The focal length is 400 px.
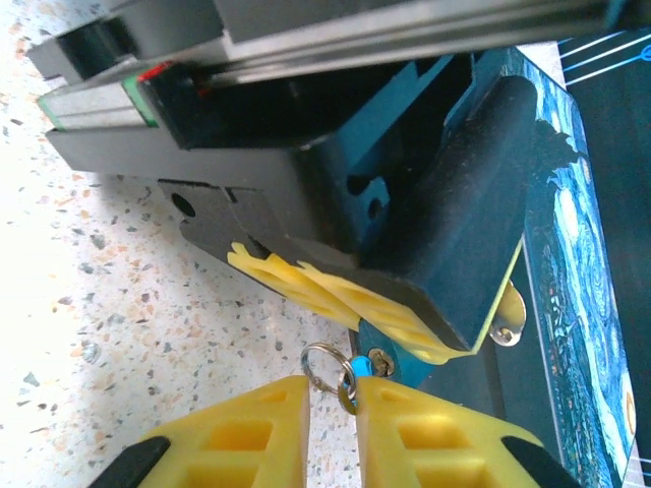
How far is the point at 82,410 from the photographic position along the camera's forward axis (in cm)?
10.3

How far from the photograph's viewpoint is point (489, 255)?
0.074 metres

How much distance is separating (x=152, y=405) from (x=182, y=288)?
0.115ft

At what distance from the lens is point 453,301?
0.203 ft

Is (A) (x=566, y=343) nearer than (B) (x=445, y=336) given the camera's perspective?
No

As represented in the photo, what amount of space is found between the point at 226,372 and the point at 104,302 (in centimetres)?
4.5

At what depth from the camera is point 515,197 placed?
0.081m

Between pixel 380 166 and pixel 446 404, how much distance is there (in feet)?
0.152

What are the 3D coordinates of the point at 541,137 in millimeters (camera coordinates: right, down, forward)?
(81, -42, 150)

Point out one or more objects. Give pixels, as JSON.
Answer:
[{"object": "key", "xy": [348, 384]}]

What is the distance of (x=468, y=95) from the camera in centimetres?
6.7

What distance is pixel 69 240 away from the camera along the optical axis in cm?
10.6

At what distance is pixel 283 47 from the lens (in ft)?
0.126

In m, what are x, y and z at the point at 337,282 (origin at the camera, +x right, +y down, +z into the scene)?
(0.002, 0.005, 0.062)

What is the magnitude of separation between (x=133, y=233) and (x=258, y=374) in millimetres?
64

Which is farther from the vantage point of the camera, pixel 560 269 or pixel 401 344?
pixel 560 269

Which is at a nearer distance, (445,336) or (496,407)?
(445,336)

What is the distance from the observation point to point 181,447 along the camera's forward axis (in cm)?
6.2
